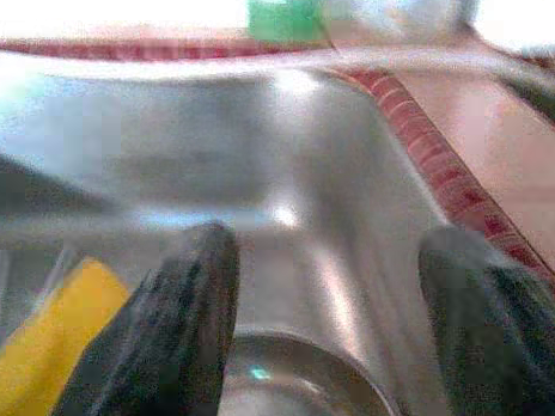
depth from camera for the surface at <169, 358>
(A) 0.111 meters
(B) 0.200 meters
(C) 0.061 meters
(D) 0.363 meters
(C) 0.061 meters

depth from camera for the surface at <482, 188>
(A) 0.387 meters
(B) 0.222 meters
(B) 0.222 meters

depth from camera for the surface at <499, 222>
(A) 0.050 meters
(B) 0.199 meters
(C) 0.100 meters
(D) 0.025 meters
(B) 0.199 meters

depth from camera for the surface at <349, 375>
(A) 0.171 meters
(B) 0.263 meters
(B) 0.263 meters

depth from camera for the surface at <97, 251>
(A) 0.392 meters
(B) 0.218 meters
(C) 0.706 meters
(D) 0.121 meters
(A) 0.392 meters

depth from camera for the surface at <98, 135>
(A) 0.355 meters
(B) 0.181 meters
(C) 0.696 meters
(A) 0.355 meters

